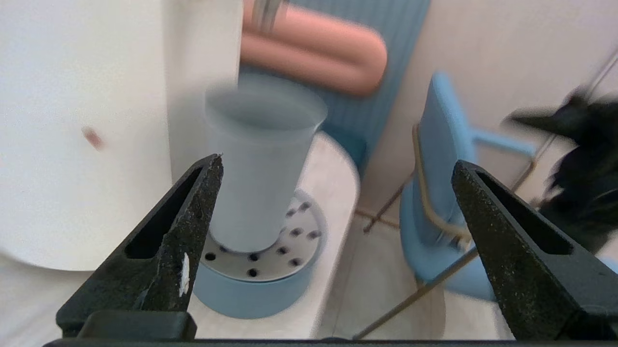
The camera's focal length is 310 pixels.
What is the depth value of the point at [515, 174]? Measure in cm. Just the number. 141.1
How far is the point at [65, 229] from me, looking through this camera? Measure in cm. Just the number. 23.4
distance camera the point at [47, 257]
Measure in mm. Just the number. 254
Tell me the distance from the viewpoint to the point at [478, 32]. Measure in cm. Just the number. 129.7
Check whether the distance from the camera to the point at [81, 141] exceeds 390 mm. No
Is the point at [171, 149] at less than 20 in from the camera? Yes
